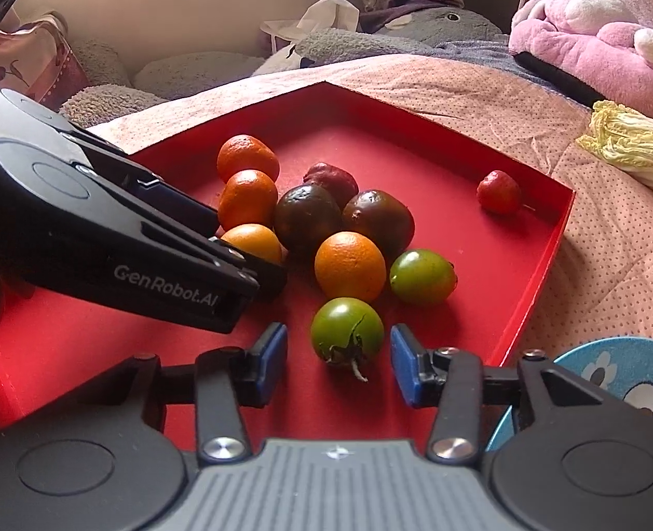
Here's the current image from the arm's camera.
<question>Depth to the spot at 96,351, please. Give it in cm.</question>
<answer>About 16.2 centimeters.</answer>
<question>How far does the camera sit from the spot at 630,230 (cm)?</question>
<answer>About 24.1 centimeters.</answer>
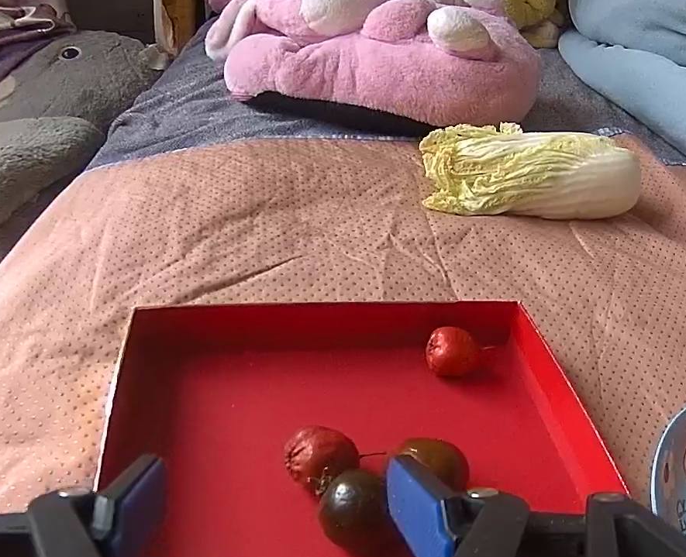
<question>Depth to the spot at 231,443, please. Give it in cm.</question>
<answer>About 27.9 centimeters.</answer>
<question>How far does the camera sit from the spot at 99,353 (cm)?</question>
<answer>About 32.0 centimeters.</answer>
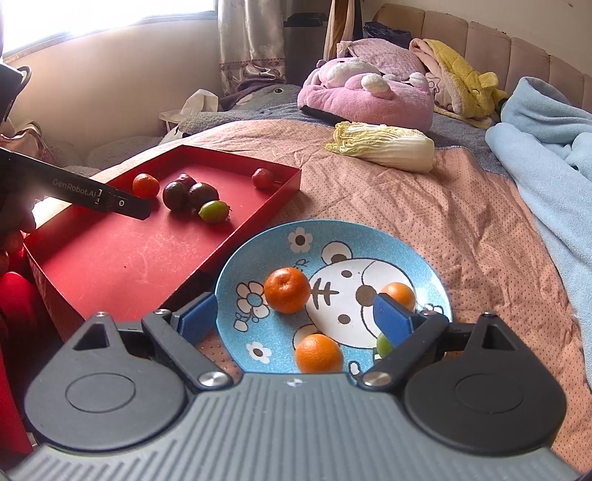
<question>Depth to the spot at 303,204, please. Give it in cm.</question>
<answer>About 37.7 centimeters.</answer>
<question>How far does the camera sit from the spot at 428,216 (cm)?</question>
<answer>About 33.9 centimeters.</answer>
